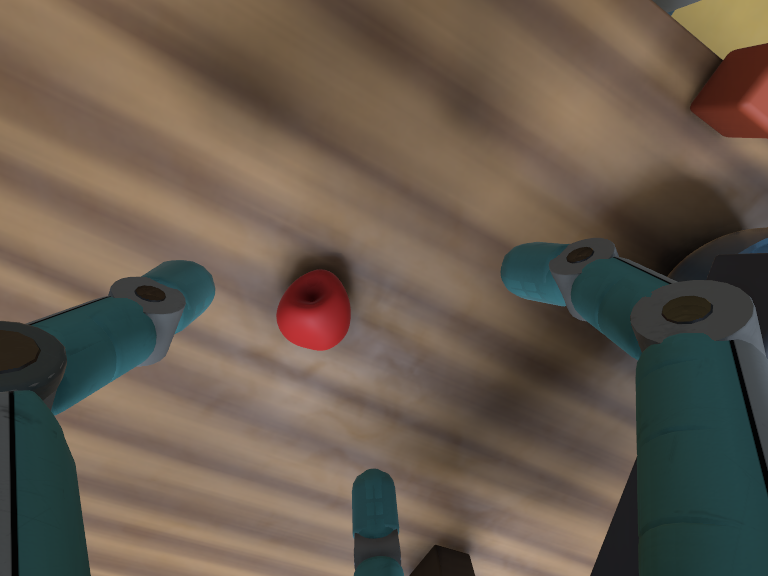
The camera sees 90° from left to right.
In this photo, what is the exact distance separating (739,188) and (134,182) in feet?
1.200

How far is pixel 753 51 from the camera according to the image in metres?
0.195

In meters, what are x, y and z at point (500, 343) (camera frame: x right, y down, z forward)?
(0.083, 0.040, 0.273)

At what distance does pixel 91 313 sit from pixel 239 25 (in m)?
0.166

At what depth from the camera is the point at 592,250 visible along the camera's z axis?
119mm

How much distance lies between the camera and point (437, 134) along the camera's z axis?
0.216 metres

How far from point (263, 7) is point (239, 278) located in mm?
145

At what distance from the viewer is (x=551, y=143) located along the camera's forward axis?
0.730ft

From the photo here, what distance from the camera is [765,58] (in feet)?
0.614

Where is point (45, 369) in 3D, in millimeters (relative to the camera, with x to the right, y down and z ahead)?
(-67, 16, 75)

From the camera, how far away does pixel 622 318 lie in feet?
0.313

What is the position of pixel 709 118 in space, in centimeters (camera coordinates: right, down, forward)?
(18.3, -9.5, 21.5)

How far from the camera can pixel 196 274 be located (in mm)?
134

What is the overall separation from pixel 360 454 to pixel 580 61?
0.300m

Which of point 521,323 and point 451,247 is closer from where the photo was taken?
point 451,247

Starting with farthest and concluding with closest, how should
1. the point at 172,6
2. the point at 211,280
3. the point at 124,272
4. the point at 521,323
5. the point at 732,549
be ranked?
1. the point at 521,323
2. the point at 124,272
3. the point at 172,6
4. the point at 211,280
5. the point at 732,549

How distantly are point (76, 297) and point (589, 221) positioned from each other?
0.324 m

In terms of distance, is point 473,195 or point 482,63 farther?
point 473,195

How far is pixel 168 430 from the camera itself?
280 millimetres

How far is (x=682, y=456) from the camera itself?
0.061 m

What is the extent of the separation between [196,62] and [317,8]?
0.219ft

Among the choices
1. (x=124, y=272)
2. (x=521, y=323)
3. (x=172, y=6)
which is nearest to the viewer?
(x=172, y=6)

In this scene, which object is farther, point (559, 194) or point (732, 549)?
point (559, 194)
